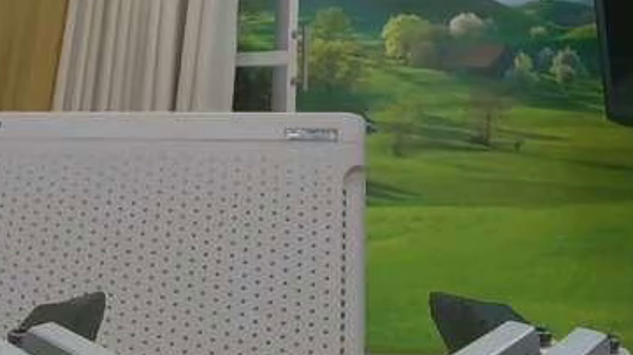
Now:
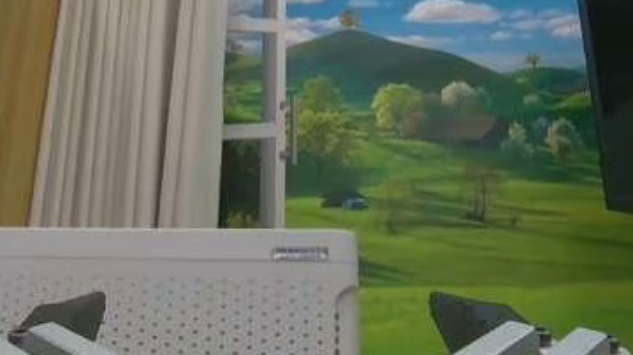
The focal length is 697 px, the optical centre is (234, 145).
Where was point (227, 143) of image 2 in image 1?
[240, 68]
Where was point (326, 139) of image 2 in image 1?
[336, 67]
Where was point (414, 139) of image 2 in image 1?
[422, 67]
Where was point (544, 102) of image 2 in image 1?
[550, 33]
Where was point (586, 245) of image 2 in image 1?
[587, 168]
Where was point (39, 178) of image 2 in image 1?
[58, 94]
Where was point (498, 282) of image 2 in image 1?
[500, 202]
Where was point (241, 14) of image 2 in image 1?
out of view
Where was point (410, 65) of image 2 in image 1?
out of view
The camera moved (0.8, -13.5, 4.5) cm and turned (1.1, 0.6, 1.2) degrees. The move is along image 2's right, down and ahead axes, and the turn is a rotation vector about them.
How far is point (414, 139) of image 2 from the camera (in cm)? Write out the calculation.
In image 1: (422, 67)
Lens distortion: small
Without the rotation = (422, 67) rotated by (-1.1, -0.6, -1.2) degrees = (412, 77)
Shift in y = 77 - 139 = -62 px
Pixels from centre = 77 - 145 = -68 px
Depth = (focal length · move down - pixels from centre · move ahead) / shift = (697 · (-13.5) - (-68) · 4.5) / (-62) = (-9409.5 - (-306)) / (-62) = -9103.5 / (-62) = 146.8 cm
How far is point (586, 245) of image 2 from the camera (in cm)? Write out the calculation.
In image 1: (587, 168)
Lens distortion: small
Without the rotation = (587, 168) rotated by (-1.1, -0.6, -1.2) degrees = (579, 174)
Shift in y = 174 - 245 = -71 px
Pixels from centre = 174 - 145 = 29 px
Depth = (focal length · move down - pixels from centre · move ahead) / shift = (697 · (-13.5) - 29 · 4.5) / (-71) = (-9409.5 - 130.5) / (-71) = -9540 / (-71) = 134.4 cm
